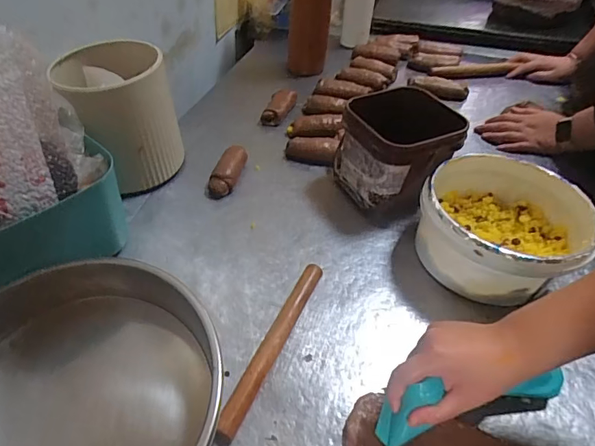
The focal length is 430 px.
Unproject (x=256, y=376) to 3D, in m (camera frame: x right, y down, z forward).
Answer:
(-0.049, 0.175, 0.491)

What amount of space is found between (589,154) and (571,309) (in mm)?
515

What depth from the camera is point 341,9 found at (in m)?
1.28

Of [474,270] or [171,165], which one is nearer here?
[474,270]

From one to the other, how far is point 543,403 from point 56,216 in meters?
0.61

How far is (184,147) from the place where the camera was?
78.6cm

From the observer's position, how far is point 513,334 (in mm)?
428

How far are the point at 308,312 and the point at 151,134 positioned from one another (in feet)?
1.23

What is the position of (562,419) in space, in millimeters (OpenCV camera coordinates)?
(288, 217, 528)

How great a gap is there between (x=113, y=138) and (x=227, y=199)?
212mm

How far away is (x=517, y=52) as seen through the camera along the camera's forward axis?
3.655 ft

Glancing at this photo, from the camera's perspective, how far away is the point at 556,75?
3.421 feet

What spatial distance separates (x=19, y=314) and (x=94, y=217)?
0.518 feet

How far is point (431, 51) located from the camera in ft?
3.61

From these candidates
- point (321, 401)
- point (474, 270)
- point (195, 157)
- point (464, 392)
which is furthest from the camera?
point (195, 157)

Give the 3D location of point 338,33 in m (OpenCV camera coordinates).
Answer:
(0.108, -0.520, 1.197)

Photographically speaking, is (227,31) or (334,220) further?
(227,31)

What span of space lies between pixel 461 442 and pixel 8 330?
549mm

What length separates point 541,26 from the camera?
1.25 metres

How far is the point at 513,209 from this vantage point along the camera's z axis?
2.246ft

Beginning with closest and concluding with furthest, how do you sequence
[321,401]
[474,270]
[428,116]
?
[321,401]
[474,270]
[428,116]

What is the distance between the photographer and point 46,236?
0.50m

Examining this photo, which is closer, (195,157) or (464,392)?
(464,392)
